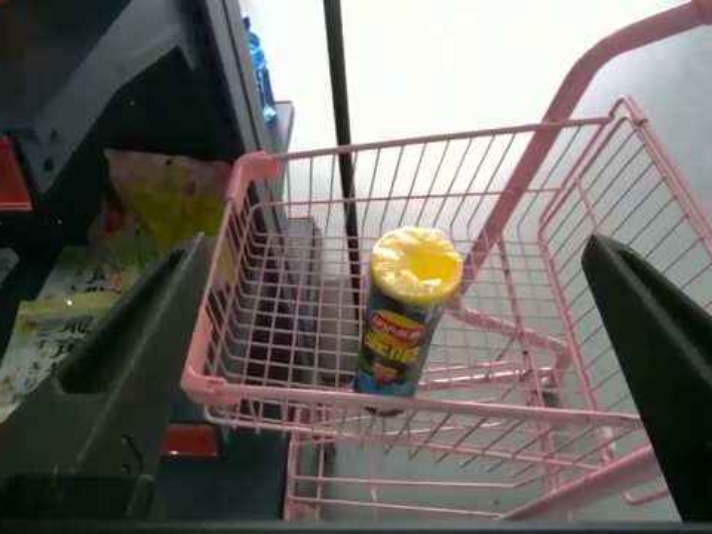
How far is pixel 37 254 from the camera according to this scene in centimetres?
72.1

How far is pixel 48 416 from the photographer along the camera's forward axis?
7.1 cm

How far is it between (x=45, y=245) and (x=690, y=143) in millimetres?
1972

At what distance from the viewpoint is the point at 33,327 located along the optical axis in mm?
618

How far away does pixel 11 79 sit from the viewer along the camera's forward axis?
0.953 ft

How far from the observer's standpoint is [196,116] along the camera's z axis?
1.802 feet

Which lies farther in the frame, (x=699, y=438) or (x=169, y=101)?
(x=169, y=101)

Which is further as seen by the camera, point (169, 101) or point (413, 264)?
point (169, 101)

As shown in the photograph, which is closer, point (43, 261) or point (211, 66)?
point (211, 66)

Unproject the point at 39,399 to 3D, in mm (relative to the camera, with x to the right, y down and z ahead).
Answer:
(-48, 20, 74)

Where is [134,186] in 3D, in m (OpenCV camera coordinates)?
(-0.273, -0.100, 0.600)

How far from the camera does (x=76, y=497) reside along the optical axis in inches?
2.38

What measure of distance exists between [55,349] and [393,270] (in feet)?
1.574

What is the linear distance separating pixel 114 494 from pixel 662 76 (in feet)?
8.149

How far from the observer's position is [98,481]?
0.205 feet

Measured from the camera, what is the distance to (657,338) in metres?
0.089

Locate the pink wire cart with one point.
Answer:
(537, 192)

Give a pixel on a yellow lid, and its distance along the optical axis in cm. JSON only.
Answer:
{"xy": [417, 266], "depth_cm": 34.0}

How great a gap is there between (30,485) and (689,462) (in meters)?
0.099
